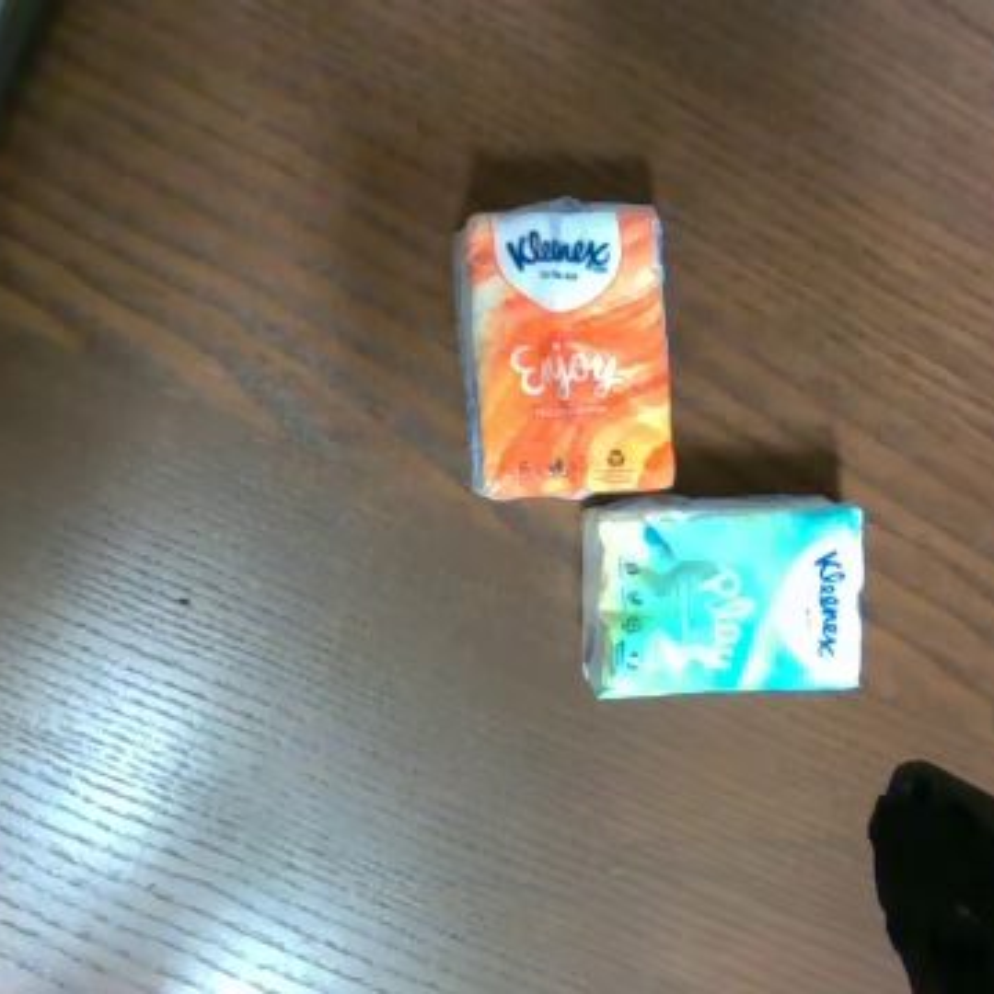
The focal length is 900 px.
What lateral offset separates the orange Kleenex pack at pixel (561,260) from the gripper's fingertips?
Right 3.6 centimetres
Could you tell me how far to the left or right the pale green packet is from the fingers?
Right 7.9 centimetres
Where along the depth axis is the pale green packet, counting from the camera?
23.7 centimetres
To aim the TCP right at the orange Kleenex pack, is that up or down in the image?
Up
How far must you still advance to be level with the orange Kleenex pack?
16.3 centimetres
